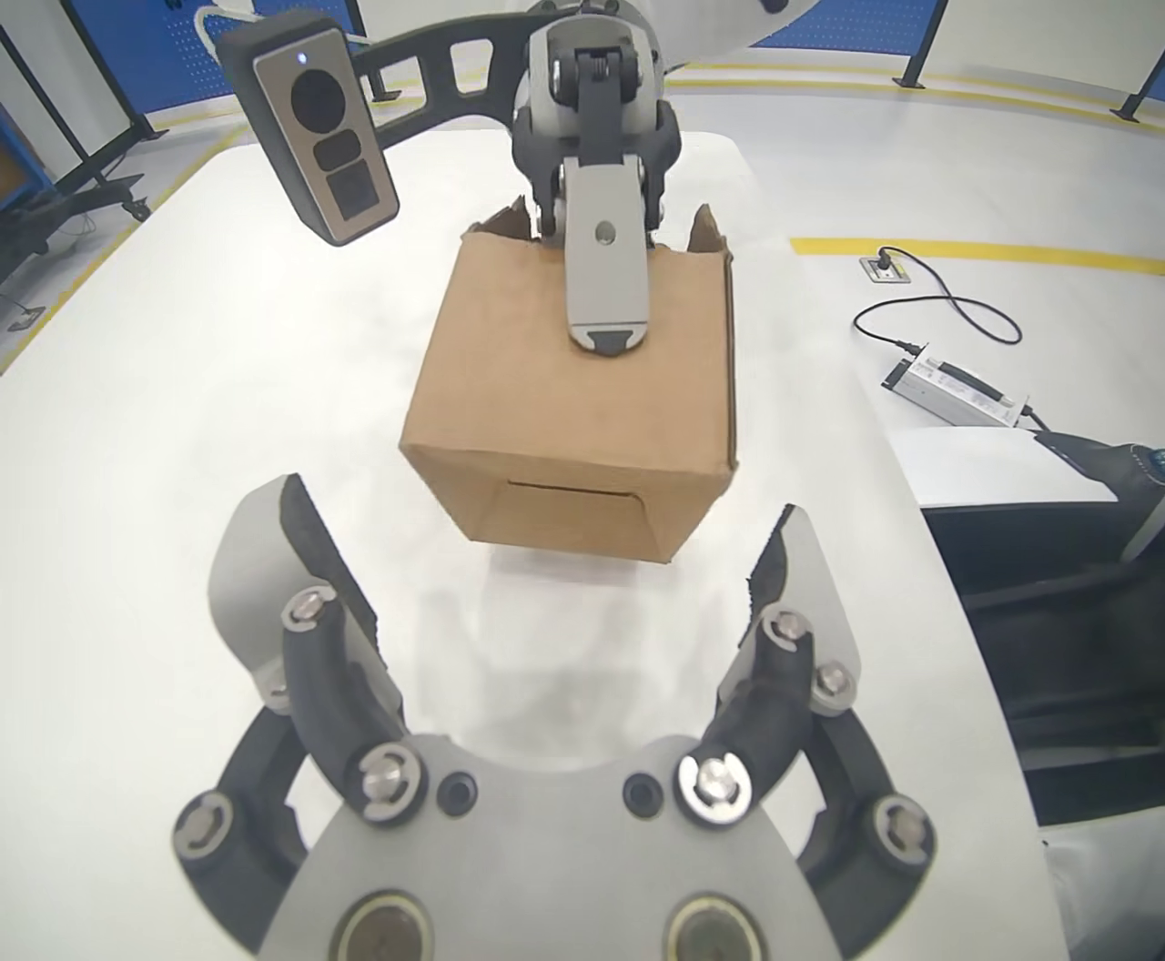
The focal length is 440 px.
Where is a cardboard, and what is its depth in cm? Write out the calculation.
Location: (540, 441)
Endpoints: (421, 373), (733, 385)
Apparent span = sqrt((733 - 421)**2 + (385 - 373)**2) = 312 px
Physical span ~ 8.0 cm
Depth = focal length * physical span / apparent span = 440 * 8.0 / 312 = 11.3 cm
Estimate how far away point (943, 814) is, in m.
0.144
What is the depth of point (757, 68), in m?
2.258
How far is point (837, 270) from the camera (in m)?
1.271
